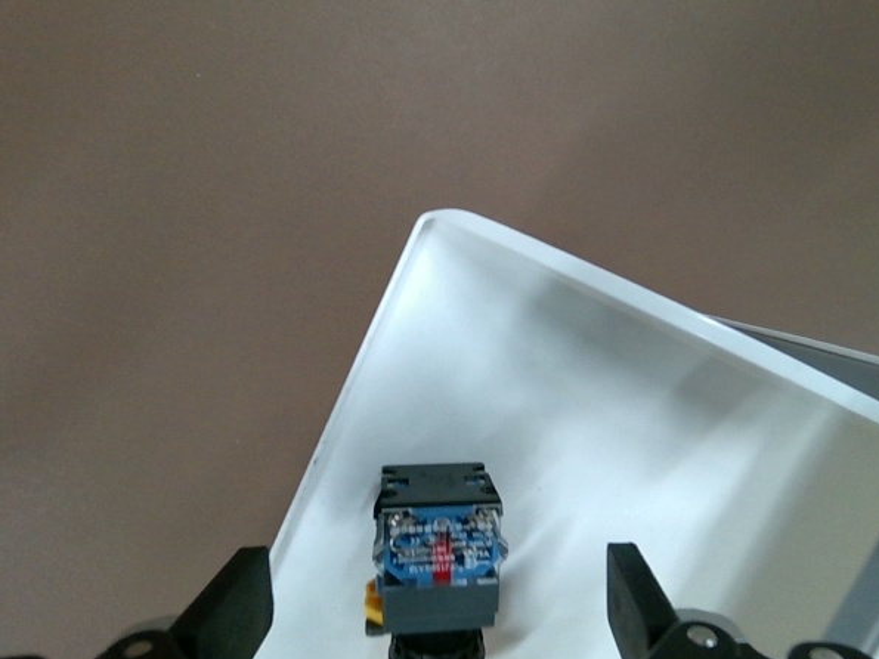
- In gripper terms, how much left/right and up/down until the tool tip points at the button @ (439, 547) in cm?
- 0.1 cm to the right, 0.8 cm up
